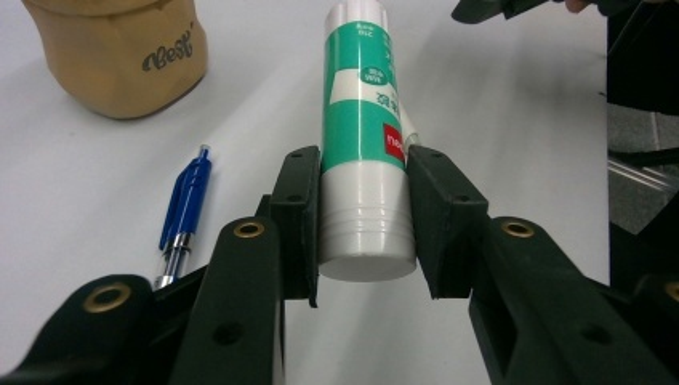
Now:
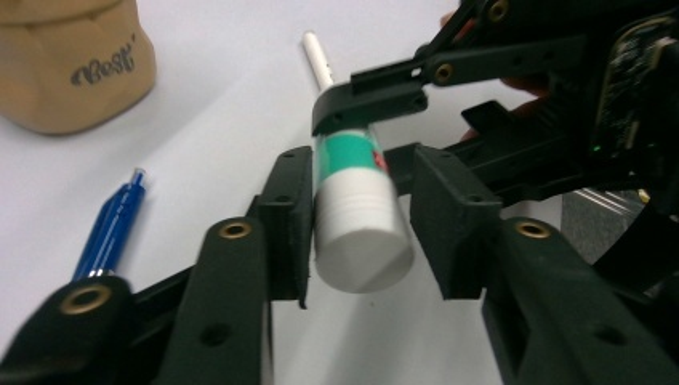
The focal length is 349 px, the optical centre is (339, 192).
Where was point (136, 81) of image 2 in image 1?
[194, 65]
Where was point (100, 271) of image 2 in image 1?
[184, 234]
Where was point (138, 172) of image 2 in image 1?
[204, 148]
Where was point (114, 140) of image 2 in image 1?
[178, 121]
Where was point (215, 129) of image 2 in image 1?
[266, 108]
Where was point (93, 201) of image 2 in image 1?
[167, 175]
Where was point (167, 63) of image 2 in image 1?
[215, 50]
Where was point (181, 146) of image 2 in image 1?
[238, 125]
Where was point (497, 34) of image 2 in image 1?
moved
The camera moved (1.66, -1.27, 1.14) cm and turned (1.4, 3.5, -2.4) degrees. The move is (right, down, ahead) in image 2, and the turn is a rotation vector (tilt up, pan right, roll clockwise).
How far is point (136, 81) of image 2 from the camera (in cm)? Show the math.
Same point in image 1: (194, 65)
Lens distortion: small
With the camera's turn undone = (194, 65) rotated by (-1.4, -3.5, 2.4) degrees = (175, 65)
Parallax in x = 175 − 136 = 39 px
Pixels from centre = 175 − 339 = -164 px
Depth = (focal length × move right − pixels from centre × move ahead) ÷ parallax = (349 × 1.66 − (-164) × 1.14) ÷ 39 = (579.34 − (-186.96)) ÷ 39 = 766.3 ÷ 39 = 19.6 cm
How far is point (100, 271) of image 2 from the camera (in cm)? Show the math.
Same point in image 1: (184, 234)
Lens distortion: small
With the camera's turn undone = (184, 234) rotated by (-1.4, -3.5, 2.4) degrees = (155, 237)
Parallax in x = 155 − 100 = 55 px
Pixels from centre = 155 − 339 = -184 px
Depth = (focal length × move right − pixels from centre × move ahead) ÷ parallax = (349 × 1.66 − (-184) × 1.14) ÷ 55 = (579.34 − (-209.76)) ÷ 55 = 789.1 ÷ 55 = 14.3 cm
